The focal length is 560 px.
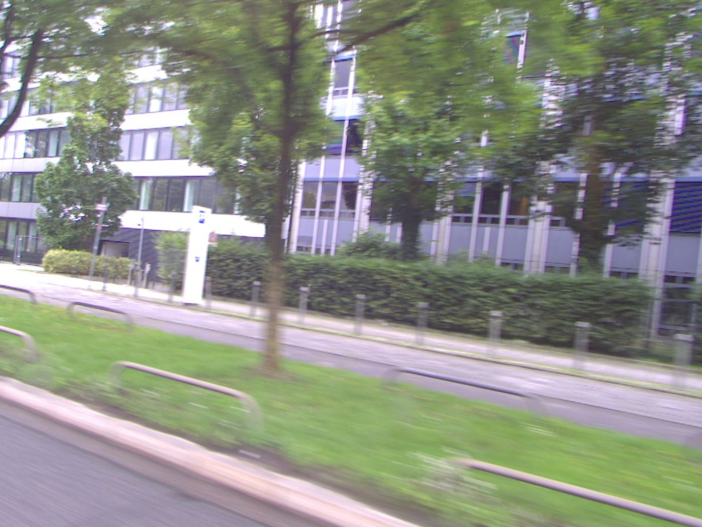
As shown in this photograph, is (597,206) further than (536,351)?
Yes

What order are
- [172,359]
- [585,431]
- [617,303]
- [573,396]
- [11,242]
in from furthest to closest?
[11,242] → [617,303] → [573,396] → [172,359] → [585,431]

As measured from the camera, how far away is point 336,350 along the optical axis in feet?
33.5

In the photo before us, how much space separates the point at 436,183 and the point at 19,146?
35458 millimetres

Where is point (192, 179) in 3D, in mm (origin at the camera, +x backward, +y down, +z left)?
(-34657, -5046, 9941)

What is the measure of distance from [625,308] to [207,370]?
1194 centimetres

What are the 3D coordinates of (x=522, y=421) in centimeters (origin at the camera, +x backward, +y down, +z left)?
(-633, 166, -185)

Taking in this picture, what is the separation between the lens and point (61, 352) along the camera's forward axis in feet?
22.9

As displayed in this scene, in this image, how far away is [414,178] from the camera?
18966mm

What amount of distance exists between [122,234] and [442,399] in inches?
1379

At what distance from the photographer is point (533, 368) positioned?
10667 millimetres

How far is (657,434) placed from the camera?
669cm

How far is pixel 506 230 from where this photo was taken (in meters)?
25.5

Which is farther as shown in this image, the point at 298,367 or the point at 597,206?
the point at 597,206

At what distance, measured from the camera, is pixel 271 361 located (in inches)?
274

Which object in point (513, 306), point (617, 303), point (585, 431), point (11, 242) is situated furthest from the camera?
point (11, 242)

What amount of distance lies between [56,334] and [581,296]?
12743 mm

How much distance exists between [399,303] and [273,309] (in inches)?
457

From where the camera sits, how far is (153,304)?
1532 centimetres

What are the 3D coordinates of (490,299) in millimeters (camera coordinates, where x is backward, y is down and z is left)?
(-16681, 1020, -3943)

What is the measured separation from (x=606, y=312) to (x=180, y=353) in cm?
1157

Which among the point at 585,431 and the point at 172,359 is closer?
the point at 585,431

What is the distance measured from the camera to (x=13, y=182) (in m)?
41.6
